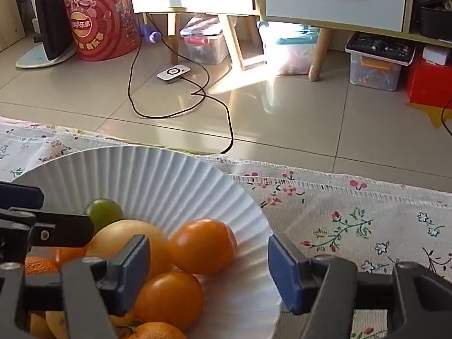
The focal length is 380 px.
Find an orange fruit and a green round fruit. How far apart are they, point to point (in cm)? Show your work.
Orange fruit: pixel (204, 244), depth ≈ 19.2 cm
Green round fruit: pixel (103, 210), depth ≈ 23.1 cm
Difference in the image plane ≈ 6.6 cm
Depth difference = 23.1 - 19.2 = 3.9 cm
Straight-line distance = √(difference in the image plane² + depth difference²) = √(6.6² + 3.9²) = 7.7 cm
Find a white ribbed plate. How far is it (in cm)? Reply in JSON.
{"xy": [162, 187], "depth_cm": 25.6}
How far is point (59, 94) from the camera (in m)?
1.14
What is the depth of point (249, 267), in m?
0.20
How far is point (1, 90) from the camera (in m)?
1.23
